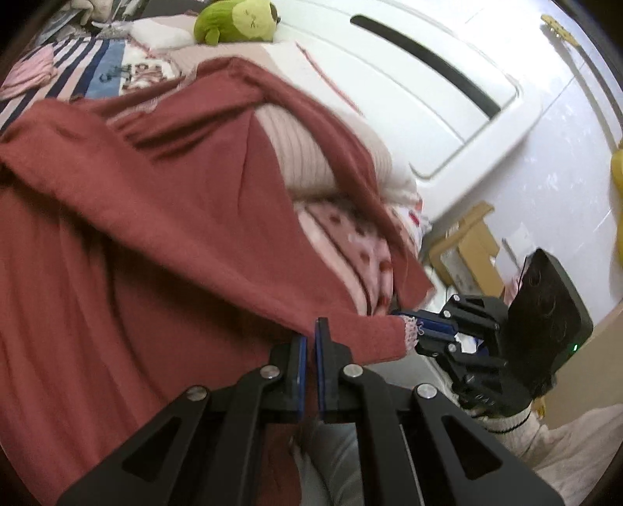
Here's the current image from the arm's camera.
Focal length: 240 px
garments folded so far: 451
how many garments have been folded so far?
451 garments
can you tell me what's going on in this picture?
a black two-jawed gripper is at a reddish garment spread over a pile of fabrics by a white panel, with another gripper device on the right holding the garment's edge and a green plush toy at the top.
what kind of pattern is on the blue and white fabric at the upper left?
it has stripes in dark blue, lighter blue and white.
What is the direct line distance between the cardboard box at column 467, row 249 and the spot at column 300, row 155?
33.6 cm.
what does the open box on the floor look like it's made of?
it looks like it's made of brown cardboard.
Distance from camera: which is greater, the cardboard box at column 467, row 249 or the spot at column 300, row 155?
The cardboard box.
